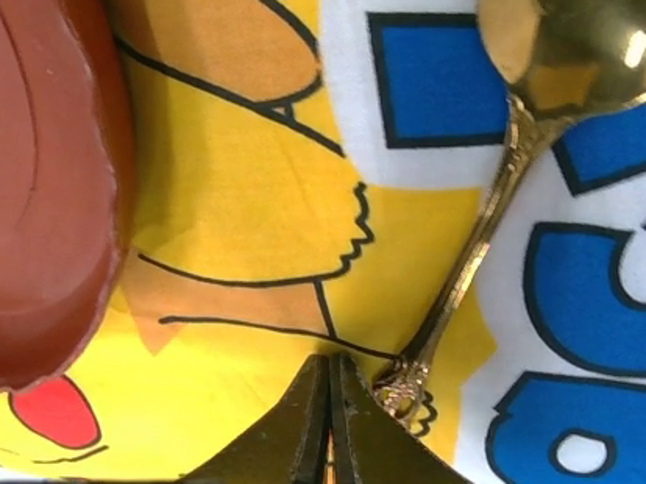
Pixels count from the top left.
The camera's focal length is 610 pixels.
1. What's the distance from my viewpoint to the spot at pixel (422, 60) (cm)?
9.9 cm
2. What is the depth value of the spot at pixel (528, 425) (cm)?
13.1 cm
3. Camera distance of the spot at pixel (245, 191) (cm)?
12.1 cm
